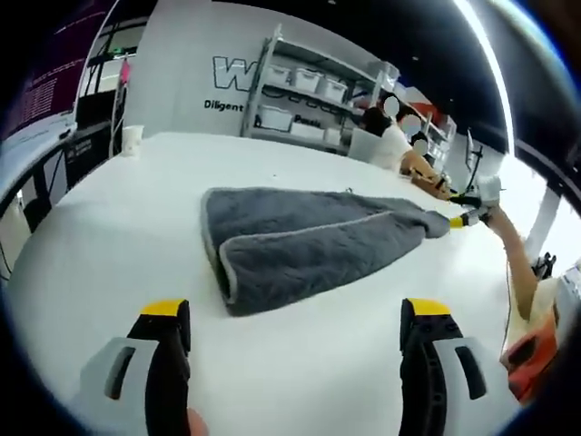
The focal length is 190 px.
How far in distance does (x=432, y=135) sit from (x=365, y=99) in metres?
2.345

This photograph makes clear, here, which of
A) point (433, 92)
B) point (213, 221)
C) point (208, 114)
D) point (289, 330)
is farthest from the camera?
point (433, 92)

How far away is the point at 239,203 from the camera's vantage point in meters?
0.280

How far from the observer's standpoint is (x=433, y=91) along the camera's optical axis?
271.9cm

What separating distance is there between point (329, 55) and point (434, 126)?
274.1 cm

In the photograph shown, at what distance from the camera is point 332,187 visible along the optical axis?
50.7cm

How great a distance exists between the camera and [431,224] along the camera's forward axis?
1.283ft

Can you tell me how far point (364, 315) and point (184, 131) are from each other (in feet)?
8.807

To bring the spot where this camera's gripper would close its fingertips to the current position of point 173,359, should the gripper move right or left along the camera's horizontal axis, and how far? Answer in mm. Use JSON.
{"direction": "left", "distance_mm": 53}

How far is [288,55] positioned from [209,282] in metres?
2.832

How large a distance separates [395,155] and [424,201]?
28.74 inches

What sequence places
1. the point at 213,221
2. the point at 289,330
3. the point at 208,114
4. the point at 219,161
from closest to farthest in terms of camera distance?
the point at 289,330 < the point at 213,221 < the point at 219,161 < the point at 208,114

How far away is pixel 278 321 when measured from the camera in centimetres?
14.5

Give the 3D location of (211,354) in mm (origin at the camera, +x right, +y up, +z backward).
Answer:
(-59, -98, -102)

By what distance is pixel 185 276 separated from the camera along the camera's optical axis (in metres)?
0.155

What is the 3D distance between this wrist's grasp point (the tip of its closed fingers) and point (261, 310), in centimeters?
4.6

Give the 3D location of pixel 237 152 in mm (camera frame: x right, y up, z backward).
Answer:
(-194, 222, -607)

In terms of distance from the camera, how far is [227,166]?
0.452 meters

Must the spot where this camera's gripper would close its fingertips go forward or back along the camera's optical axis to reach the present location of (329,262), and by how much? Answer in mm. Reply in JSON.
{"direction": "forward", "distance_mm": 80}

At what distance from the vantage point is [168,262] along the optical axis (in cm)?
16.1

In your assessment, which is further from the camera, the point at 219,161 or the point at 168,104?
the point at 168,104

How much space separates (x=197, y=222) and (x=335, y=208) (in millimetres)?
239

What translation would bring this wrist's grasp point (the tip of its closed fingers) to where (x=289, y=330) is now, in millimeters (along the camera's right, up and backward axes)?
(-2, -42, -15)

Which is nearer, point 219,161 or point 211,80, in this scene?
point 219,161

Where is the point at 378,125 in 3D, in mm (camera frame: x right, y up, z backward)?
(909, 998, -1781)

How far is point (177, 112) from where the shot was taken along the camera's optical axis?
182.8cm

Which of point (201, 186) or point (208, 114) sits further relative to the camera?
point (208, 114)
